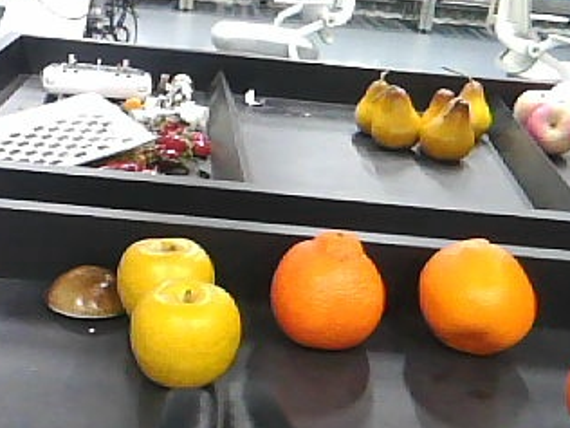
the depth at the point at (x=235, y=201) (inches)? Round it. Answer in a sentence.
From the viewpoint of this photo, the point at (x=235, y=201) is 36 in away.
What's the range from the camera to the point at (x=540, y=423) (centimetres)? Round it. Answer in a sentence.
The distance from the camera to the point at (x=540, y=423) is 69 cm.
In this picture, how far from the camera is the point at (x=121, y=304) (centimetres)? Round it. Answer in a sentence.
The depth of the point at (x=121, y=304) is 75 cm.
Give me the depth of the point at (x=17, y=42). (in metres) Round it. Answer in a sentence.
The point at (x=17, y=42) has a depth from the camera of 1.50 m.
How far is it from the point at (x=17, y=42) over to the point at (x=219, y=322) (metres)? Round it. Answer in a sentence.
A string stretched from the point at (x=17, y=42) to the point at (x=219, y=322) would measure 1.01 m.
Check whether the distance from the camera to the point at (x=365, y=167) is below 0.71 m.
nope
